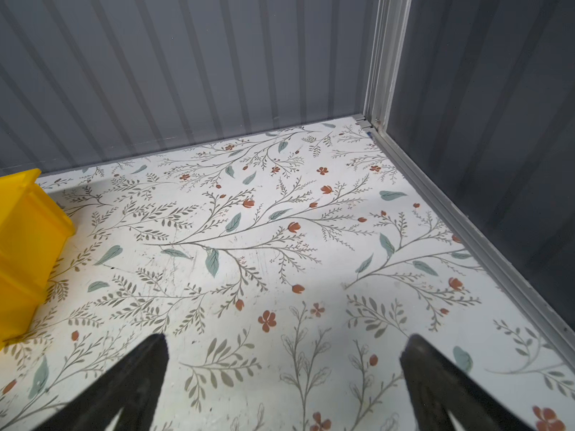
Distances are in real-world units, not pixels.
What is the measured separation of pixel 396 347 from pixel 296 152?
286mm

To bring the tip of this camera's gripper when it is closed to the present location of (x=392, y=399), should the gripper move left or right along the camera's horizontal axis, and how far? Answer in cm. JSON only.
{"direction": "right", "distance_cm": 7.7}

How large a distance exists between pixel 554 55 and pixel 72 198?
587 mm

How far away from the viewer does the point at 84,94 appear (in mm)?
387

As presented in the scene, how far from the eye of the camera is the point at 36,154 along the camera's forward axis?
1.420ft

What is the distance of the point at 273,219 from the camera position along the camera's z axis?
29.9 centimetres

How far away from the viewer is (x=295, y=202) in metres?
0.315

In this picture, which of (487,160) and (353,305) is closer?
(353,305)

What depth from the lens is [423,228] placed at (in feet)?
0.884

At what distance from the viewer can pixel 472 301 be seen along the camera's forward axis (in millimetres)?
213

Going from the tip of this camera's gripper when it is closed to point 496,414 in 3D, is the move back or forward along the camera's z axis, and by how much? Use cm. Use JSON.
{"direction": "back", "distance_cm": 3.6}

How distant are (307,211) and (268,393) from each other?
0.591 ft

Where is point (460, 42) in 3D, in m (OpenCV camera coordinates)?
(0.208, -0.194, 0.287)

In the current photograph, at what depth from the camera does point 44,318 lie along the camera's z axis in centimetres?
23.9

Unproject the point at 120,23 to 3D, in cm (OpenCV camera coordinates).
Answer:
(-23.9, -25.8, 33.7)

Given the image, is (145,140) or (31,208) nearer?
(31,208)

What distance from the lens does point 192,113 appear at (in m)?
0.438

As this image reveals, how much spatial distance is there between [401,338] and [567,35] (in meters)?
0.265

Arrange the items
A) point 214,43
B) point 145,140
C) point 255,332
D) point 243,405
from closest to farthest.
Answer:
point 243,405 → point 255,332 → point 214,43 → point 145,140

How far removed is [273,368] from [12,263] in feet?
0.825

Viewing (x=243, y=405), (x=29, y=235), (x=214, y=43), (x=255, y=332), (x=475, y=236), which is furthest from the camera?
(x=214, y=43)

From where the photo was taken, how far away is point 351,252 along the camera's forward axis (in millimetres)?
258

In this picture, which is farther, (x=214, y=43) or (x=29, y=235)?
(x=214, y=43)

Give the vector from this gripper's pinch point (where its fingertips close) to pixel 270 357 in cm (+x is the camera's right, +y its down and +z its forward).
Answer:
(-1.2, 6.0, 10.4)

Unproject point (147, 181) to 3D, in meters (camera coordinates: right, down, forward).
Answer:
(-0.218, -0.050, 0.375)

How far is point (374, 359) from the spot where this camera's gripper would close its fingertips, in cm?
13.1

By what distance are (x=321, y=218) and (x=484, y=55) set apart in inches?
9.63
